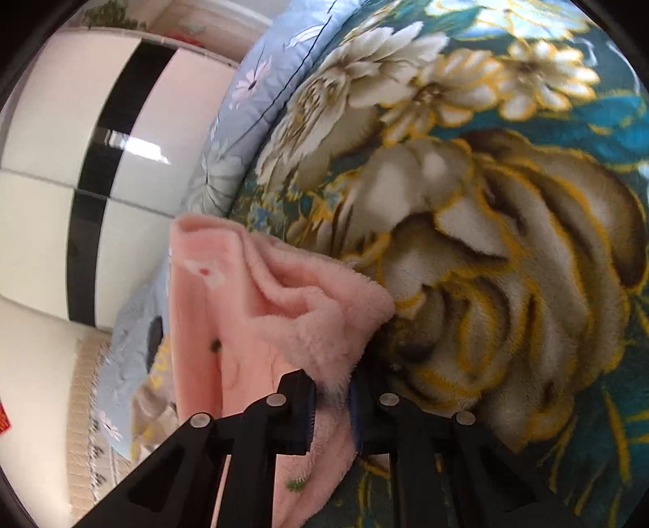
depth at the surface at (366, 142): 5.7 inches
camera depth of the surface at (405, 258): 4.2 inches
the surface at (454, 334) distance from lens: 3.2 inches
